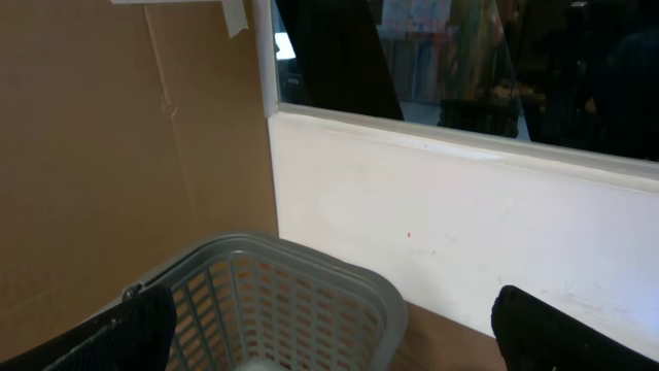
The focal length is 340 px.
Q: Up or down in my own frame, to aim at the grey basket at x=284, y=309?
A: Down
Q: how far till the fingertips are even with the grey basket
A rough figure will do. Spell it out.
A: Two hundred ninety-three millimetres
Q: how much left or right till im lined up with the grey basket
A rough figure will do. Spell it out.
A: Left: seventy millimetres
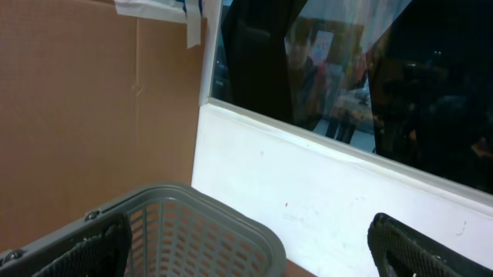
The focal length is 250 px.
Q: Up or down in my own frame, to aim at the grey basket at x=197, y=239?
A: Down
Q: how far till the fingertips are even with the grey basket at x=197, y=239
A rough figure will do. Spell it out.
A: Two hundred eighty-nine millimetres
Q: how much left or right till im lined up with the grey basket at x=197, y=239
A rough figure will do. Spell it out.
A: Left: one hundred one millimetres
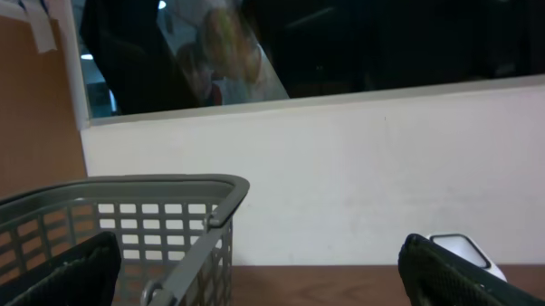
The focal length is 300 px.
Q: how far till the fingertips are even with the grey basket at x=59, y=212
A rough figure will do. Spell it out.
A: Two hundred sixty millimetres
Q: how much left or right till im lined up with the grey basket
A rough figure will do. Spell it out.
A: Left: two hundred eighty-two millimetres
